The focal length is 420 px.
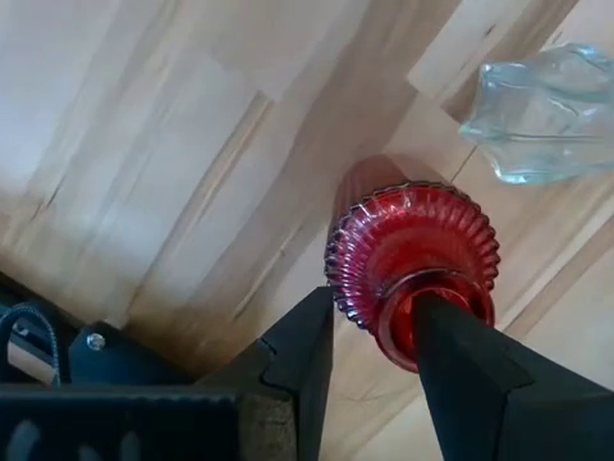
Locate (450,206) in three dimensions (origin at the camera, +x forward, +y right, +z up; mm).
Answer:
(123, 44, 7)

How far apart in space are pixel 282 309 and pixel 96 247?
0.111 metres

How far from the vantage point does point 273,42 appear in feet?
0.673

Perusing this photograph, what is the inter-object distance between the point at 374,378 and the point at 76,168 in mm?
207

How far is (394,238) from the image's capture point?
4.71 inches

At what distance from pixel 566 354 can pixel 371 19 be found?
0.708 ft

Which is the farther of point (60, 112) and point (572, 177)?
point (60, 112)

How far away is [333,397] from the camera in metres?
0.255

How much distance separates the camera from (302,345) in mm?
72

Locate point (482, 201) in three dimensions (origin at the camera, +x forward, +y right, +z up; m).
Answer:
(0.214, 0.094, 0.015)

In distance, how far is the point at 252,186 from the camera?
22.6 cm

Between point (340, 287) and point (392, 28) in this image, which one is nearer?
point (340, 287)

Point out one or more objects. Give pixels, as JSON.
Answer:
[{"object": "clear vase", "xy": [568, 115]}]

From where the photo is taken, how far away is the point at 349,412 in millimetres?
257

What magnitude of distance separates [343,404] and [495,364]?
0.211 meters

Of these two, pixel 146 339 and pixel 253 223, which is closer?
pixel 253 223

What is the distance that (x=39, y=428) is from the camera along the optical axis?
1.47 inches

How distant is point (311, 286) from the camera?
237 millimetres
